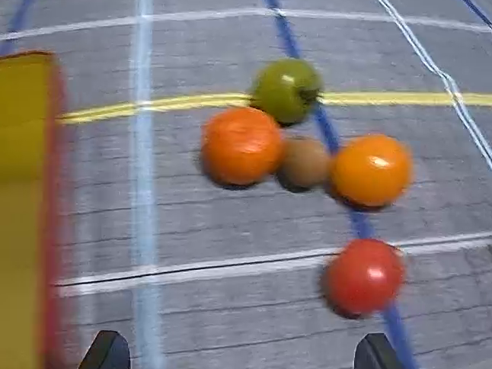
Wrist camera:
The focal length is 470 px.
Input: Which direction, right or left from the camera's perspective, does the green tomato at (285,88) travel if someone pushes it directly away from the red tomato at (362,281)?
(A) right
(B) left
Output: B
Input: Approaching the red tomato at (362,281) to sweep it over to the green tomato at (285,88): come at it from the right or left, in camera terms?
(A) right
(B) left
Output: A
